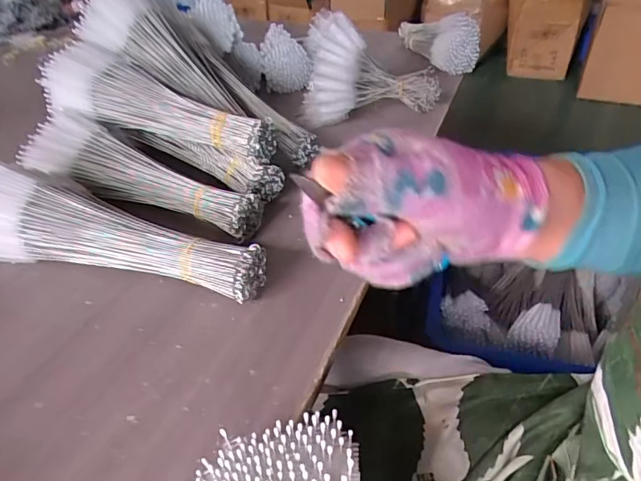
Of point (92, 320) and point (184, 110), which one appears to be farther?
point (184, 110)

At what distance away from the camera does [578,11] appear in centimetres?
218.1

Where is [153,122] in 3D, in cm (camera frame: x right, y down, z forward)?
(-20.0, -14.1, 57.9)

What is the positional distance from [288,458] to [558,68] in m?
2.664

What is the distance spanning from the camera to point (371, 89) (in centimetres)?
71.8

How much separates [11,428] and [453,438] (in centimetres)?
35.3

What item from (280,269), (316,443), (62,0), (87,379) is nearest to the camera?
(316,443)

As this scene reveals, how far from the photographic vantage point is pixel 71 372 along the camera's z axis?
0.383 m

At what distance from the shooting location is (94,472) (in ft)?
1.040

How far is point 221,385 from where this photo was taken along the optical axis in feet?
1.216

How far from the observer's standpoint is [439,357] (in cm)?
50.6

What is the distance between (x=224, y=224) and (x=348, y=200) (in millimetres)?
316

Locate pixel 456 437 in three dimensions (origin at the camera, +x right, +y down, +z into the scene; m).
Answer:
(0.122, 0.178, 0.430)

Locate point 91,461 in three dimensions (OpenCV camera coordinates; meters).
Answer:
(-0.152, 0.147, 0.322)

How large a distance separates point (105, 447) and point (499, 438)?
0.313 meters

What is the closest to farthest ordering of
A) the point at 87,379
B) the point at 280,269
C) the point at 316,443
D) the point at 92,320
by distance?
1. the point at 316,443
2. the point at 87,379
3. the point at 92,320
4. the point at 280,269

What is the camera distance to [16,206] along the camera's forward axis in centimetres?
45.9

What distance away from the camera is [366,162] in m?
0.212

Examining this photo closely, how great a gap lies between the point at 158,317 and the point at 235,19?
0.515 metres

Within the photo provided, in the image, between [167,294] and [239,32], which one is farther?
[239,32]

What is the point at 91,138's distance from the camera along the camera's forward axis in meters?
0.568

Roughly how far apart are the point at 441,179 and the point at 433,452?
12.31 inches
